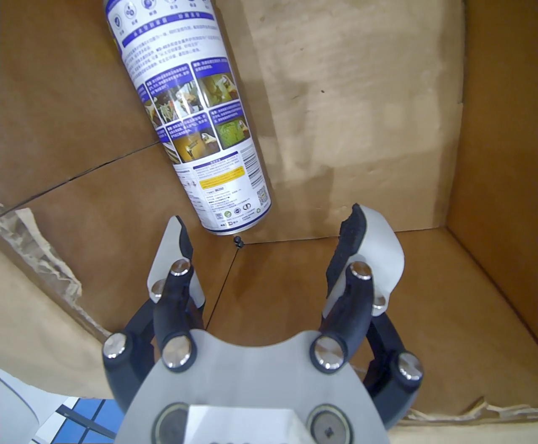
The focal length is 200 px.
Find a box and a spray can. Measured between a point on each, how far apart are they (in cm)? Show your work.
Box: pixel (356, 105), depth ≈ 14.8 cm
Spray can: pixel (196, 114), depth ≈ 11.7 cm
Gap in the image plane ≈ 11.4 cm
Depth gap = 14.8 - 11.7 = 3.1 cm
Distance = √(gap in the image plane² + depth gap²) = √(11.4² + 3.1²) = 11.8 cm
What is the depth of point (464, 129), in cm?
13.5
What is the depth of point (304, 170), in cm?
18.4
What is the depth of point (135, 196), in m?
0.12
